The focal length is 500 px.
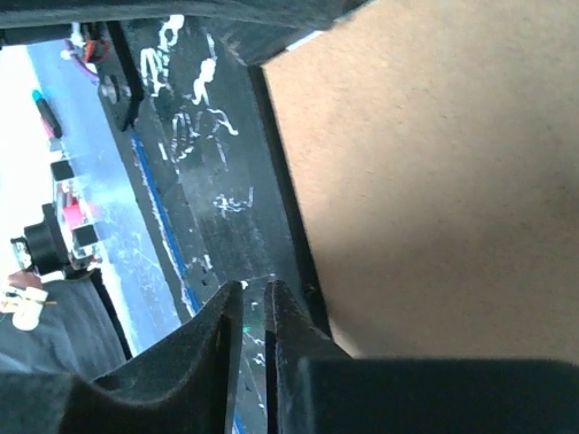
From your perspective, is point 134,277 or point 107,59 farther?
point 134,277

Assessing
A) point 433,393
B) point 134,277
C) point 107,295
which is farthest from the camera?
point 107,295

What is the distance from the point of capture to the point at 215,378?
0.323 ft

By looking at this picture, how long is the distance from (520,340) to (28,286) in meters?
0.938

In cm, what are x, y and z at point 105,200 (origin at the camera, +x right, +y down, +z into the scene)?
(-21.1, -1.9, 56.3)

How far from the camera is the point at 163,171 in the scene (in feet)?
1.095

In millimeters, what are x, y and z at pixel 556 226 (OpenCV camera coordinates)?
(42, 2, 79)

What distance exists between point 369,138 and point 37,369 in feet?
3.288

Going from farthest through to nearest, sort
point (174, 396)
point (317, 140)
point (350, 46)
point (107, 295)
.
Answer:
point (107, 295) > point (317, 140) > point (350, 46) > point (174, 396)

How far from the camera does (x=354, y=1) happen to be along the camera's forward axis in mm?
97

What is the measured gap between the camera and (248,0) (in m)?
0.094

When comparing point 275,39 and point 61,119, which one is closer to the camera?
point 275,39

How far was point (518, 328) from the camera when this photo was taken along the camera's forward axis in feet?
0.299

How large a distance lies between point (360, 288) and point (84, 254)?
768 mm

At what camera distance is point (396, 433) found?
31 mm

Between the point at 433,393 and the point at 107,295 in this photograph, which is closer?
the point at 433,393

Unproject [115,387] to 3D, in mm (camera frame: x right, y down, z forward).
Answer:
(-26, 26, 73)

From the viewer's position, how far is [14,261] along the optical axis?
941mm

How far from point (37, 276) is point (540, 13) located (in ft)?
3.295

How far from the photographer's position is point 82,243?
2.477 feet

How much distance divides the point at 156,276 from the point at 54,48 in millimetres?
316

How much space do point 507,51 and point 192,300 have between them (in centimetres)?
31.2

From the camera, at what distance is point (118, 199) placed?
0.486 metres
